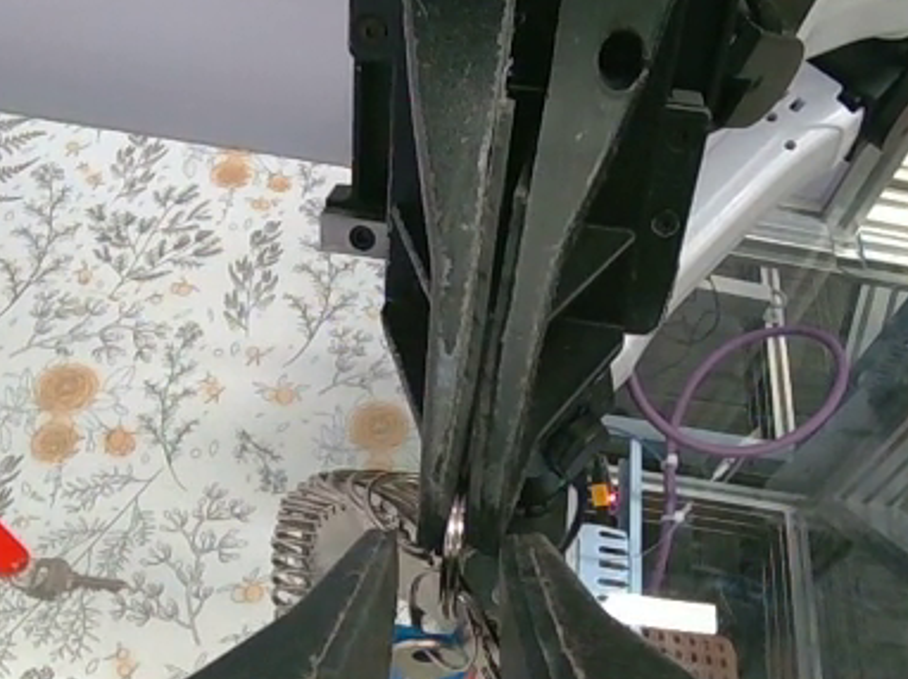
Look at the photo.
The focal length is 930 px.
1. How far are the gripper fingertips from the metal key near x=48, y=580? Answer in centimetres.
44.5
